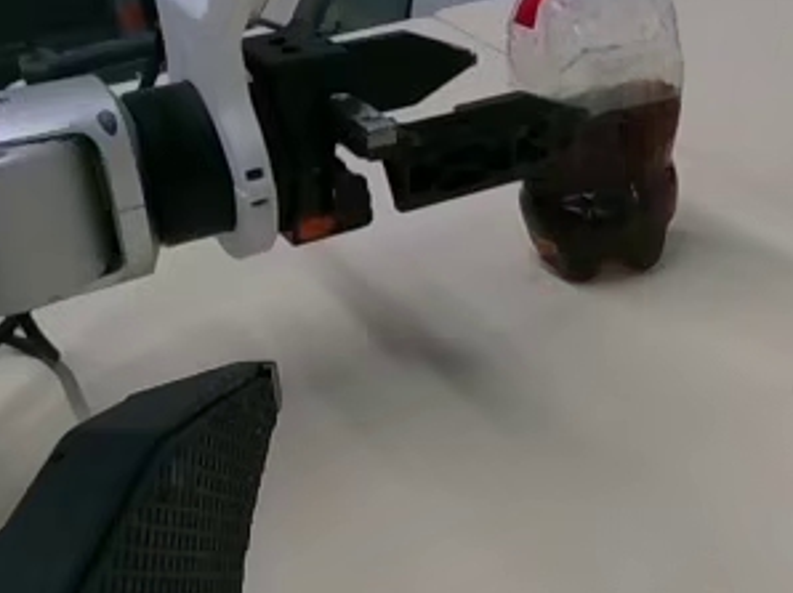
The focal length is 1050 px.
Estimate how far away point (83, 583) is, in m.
0.062
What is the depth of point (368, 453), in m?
0.328
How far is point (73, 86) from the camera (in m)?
0.293
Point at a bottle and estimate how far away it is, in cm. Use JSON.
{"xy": [594, 30], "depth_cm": 36.4}
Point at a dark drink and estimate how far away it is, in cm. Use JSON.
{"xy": [600, 208], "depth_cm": 38.8}
